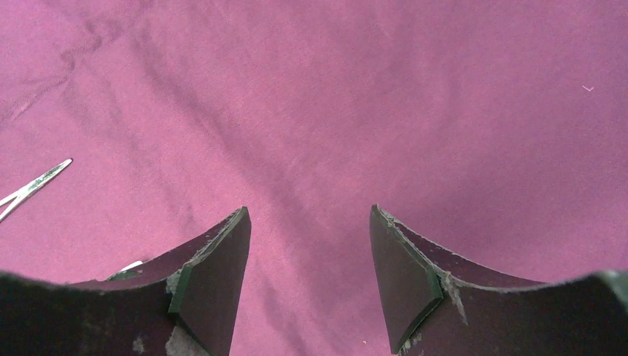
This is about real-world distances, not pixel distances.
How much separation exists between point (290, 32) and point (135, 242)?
174mm

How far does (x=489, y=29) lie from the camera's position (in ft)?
0.645

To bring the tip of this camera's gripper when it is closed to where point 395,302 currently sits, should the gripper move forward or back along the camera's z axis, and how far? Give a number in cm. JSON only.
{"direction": "back", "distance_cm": 4.5}

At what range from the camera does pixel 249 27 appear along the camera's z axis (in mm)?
202

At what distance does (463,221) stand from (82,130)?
0.260m

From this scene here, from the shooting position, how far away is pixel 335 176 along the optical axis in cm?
20.9

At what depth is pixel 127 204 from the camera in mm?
216

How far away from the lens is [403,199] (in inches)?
8.22

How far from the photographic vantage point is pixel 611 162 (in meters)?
0.201

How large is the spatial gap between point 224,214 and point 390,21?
6.44 inches

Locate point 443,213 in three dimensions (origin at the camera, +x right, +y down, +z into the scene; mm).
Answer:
(86, 22, 209)

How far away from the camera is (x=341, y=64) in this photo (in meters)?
0.202

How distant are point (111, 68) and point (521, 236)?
0.291 meters

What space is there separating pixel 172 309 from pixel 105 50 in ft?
0.681

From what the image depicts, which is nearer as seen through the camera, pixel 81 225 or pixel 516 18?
pixel 516 18

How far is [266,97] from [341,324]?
0.160 m

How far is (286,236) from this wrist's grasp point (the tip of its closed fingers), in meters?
0.070

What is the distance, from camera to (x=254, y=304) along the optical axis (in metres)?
0.220

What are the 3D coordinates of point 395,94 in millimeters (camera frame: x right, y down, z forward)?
(52, -54, 203)

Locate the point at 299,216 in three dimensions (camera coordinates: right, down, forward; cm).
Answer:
(-0.9, 2.5, 21.3)

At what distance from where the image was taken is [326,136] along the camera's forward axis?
0.679 feet

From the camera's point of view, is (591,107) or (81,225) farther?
(81,225)

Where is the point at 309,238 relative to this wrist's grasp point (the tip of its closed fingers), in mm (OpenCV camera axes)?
(0, 23, 64)

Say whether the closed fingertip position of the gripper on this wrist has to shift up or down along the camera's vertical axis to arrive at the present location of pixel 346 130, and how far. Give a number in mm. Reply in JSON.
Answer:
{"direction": "up", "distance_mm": 48}
